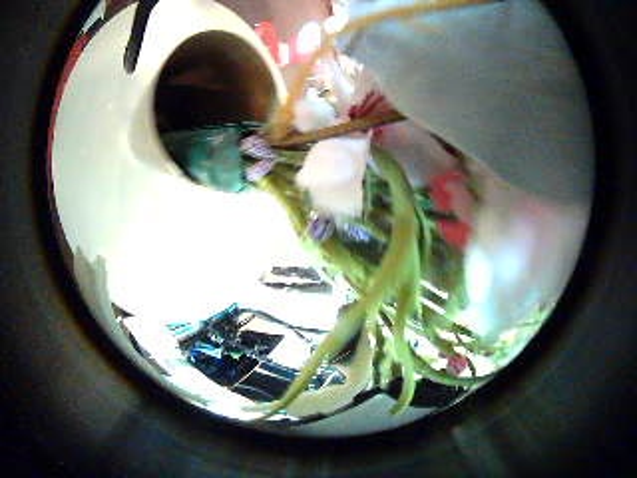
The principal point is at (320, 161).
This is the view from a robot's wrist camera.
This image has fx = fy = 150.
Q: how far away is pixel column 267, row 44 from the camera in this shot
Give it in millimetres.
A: It's 960 mm away.
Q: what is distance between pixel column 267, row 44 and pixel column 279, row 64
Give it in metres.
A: Around 0.205 m.
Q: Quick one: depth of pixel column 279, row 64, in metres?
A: Around 1.132 m.
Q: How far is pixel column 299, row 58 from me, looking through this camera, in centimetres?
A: Maybe 117.3 cm.
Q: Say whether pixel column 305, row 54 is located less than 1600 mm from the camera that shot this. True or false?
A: True
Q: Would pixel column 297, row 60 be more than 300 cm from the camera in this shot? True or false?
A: False
